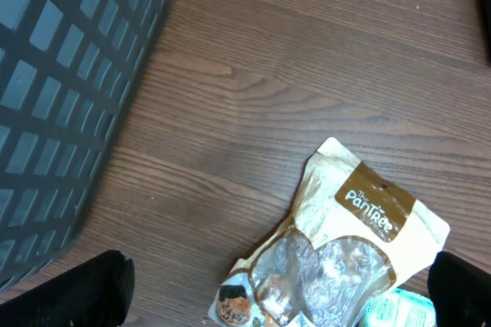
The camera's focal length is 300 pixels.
> After a 8.9cm push forward along its pointing axis, is the end effector still shy of the snack pouch located at x=359, y=236? (yes/no)
Yes
> Relative to my gripper, is the snack pouch located at x=359, y=236 on the left or the right?
Right
